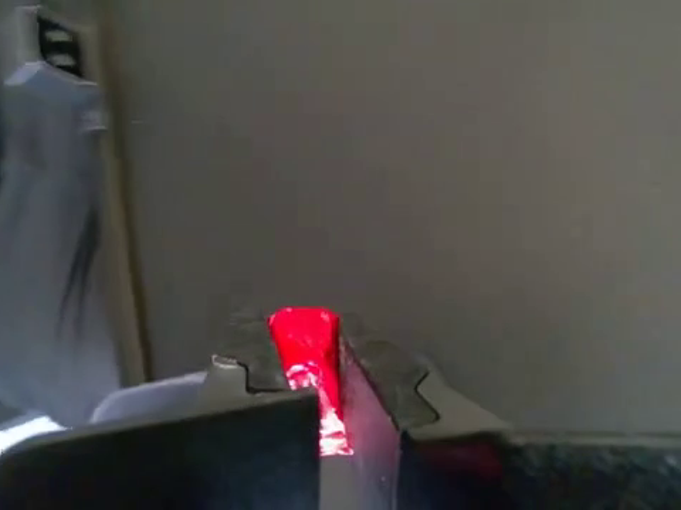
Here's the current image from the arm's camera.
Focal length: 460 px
- How far does pixel (275, 87) lie from the point of view of this shot?
- 0.279 m
- Which has more distance from the camera: pixel (386, 286) or pixel (216, 241)?
- pixel (216, 241)
- Please estimate how far pixel (480, 95) lies from pixel (275, 87).
- 0.121 m
- I want to know how far pixel (610, 361) is from the camera.
- 0.200 m
- Depth of pixel (580, 111) from the viewer?
- 0.212 m
- Can you estimate how far pixel (216, 241) is from pixel (653, 23)?
- 0.243 m
